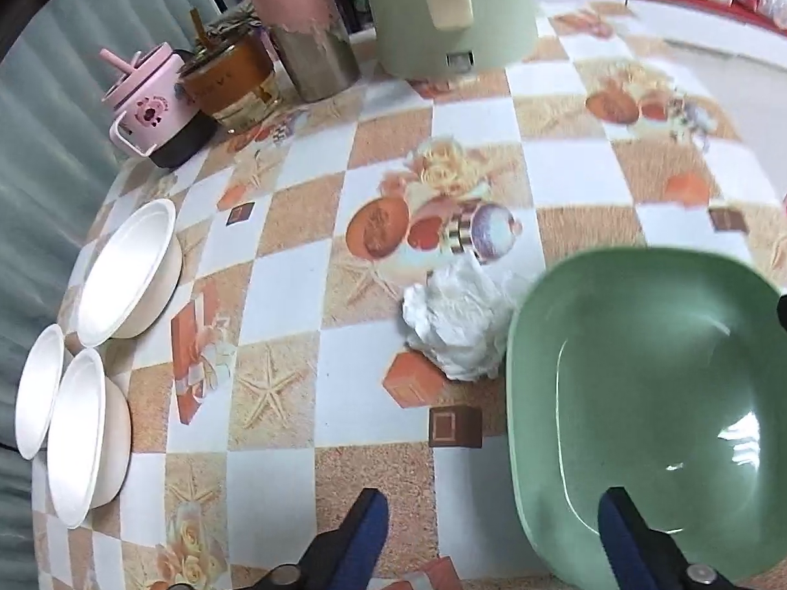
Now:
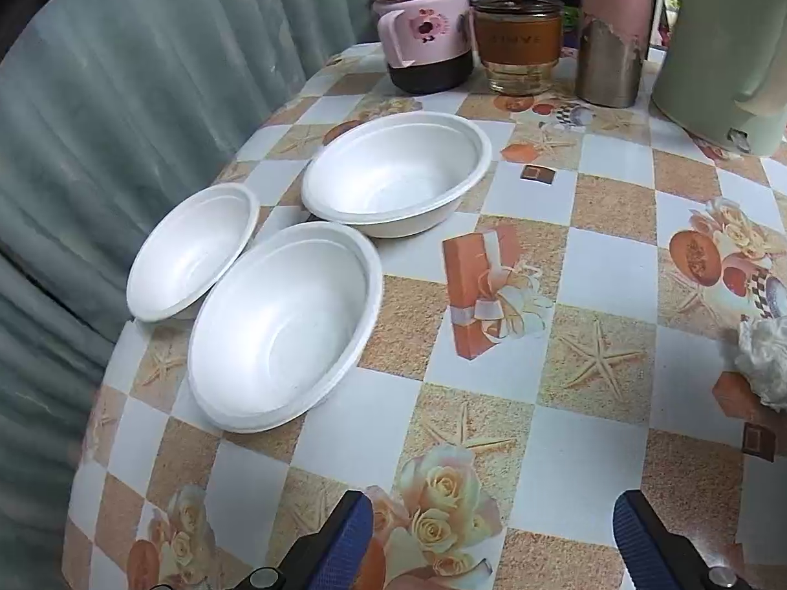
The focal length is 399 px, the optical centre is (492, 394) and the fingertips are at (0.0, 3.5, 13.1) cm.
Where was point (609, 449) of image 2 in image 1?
[287, 477]
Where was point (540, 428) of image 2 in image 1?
[233, 472]
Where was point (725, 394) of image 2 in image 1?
[400, 382]
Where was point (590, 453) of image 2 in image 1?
[272, 485]
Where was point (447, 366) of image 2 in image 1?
[176, 435]
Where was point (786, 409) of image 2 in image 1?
[487, 375]
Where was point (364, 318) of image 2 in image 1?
[98, 426]
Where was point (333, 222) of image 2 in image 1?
[87, 348]
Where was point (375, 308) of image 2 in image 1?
[101, 416]
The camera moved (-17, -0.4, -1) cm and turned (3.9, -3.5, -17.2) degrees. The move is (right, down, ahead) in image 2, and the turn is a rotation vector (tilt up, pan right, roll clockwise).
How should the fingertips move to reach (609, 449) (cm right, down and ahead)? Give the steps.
Match in image 1: (287, 477)
Lens distortion: too large to triangulate
Depth ≈ 20.0 cm
Right of the camera ≈ 6.1 cm
Down from the camera ≈ 2.9 cm
From the fingertips = (right, down, depth) - fingertips = (6.1, 2.9, 20.0) - (0.0, 3.5, 13.1) = (6.1, -0.6, 6.9) cm
Would the fingertips close on that exact spot? no
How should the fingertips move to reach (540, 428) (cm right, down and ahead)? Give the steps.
Match in image 1: (233, 472)
Lens distortion: too large to triangulate
Depth ≈ 20.6 cm
Right of the camera = (x - centre x) * depth / focal length = (540 - 492) * 20.6 / 399 = 2.5 cm
Down from the camera = (y - centre y) * depth / focal length = (428 - 394) * 20.6 / 399 = 1.8 cm
From the fingertips = (right, down, depth) - fingertips = (2.5, 1.8, 20.6) - (0.0, 3.5, 13.1) = (2.5, -1.7, 7.5) cm
Would the fingertips close on that exact spot? no
